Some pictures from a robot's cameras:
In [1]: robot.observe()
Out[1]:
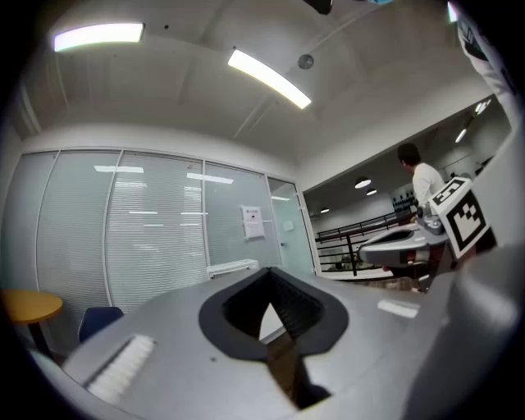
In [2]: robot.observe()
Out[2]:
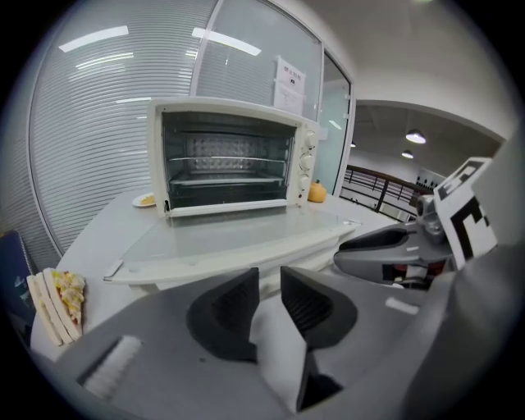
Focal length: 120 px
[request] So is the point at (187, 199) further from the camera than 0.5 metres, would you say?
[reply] no
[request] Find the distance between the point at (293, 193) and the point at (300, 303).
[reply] ~0.31 metres
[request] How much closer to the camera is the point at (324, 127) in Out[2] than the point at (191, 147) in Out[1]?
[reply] 0.21 metres
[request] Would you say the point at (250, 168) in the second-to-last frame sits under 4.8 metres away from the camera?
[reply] yes
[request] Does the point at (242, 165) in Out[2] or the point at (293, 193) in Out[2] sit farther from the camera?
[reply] the point at (242, 165) in Out[2]
